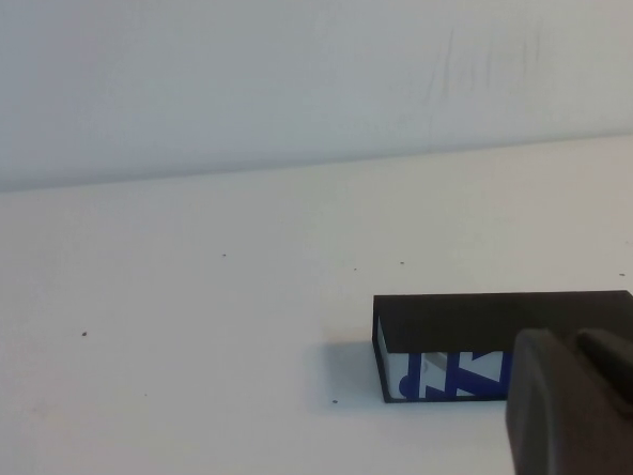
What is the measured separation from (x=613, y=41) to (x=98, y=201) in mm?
555

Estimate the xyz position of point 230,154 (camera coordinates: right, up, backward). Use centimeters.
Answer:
(-9.0, 8.7, -67.3)

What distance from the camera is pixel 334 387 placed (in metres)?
0.377

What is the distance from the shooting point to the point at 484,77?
26.88 inches

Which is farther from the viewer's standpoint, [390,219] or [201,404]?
[390,219]

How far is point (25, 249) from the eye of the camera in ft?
1.824

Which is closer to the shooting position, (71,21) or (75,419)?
(75,419)

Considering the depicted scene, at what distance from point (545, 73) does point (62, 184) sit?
51.8 cm

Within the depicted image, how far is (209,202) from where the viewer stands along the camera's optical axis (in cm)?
62.9

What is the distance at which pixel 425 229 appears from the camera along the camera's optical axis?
0.559 meters

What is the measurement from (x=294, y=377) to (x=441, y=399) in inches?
3.41

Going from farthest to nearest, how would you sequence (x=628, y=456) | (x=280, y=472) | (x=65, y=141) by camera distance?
1. (x=65, y=141)
2. (x=280, y=472)
3. (x=628, y=456)

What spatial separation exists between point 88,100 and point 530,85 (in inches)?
17.89

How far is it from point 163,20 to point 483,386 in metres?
0.441

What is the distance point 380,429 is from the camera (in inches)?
13.61

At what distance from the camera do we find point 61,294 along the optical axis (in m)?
0.487

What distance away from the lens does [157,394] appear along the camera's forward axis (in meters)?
0.380

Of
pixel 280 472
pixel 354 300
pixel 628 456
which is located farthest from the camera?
pixel 354 300

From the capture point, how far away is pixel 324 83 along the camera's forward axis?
65.6cm

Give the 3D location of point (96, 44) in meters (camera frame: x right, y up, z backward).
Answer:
(-0.203, 0.179, -0.604)

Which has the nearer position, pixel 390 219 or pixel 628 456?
pixel 628 456

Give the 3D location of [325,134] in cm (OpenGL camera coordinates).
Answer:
(1.0, 10.9, -68.1)

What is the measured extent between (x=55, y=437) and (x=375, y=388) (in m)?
0.179
